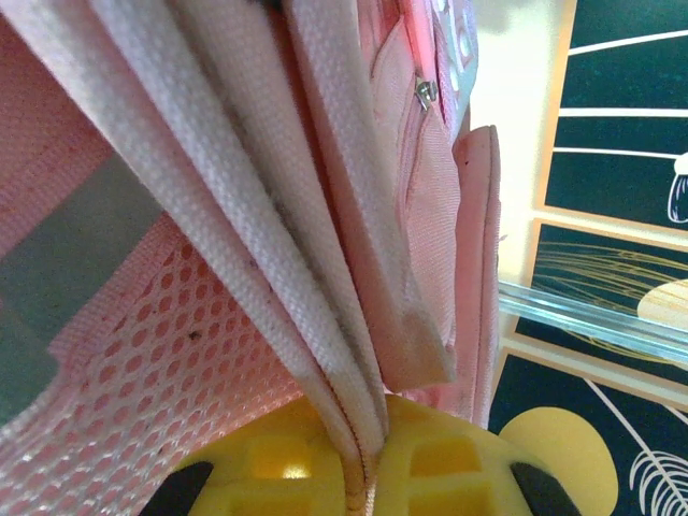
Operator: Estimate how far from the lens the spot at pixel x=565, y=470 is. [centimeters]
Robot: 67 cm.
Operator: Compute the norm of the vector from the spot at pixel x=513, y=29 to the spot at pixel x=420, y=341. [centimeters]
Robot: 41 cm.
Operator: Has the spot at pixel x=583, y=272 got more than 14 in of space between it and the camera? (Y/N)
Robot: Y.
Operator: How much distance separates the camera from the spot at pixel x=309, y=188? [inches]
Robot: 3 in.
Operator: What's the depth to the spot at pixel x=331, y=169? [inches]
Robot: 3 in.
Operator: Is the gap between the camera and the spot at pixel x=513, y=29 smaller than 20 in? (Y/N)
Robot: Y.
